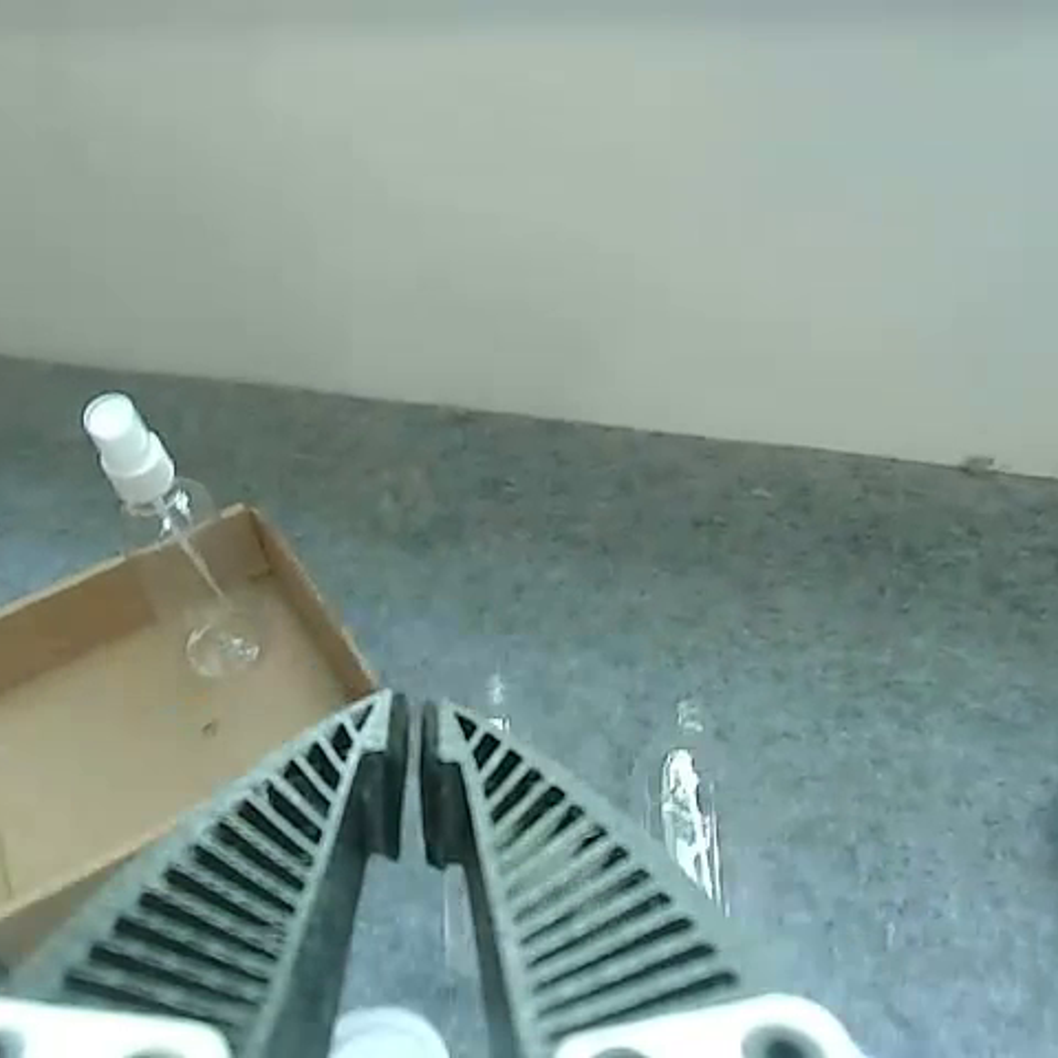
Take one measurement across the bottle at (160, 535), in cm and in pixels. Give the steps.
Real span ≈ 3.6 cm
Edges: (127, 547), (215, 517)
Span in the image = √((215 - 127)² + (547 - 517)²) = 93 px
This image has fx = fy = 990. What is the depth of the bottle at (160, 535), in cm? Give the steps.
Depth = focal length · real span / span in the image = 990 · 3.6 / 93 = 38.3 cm
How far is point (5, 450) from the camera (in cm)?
59.6
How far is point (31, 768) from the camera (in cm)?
41.4
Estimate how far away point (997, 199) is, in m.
0.377
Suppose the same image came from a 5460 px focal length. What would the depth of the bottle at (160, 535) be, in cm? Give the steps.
Depth = focal length · real span / span in the image = 5460 · 3.6 / 93 = 211.4 cm
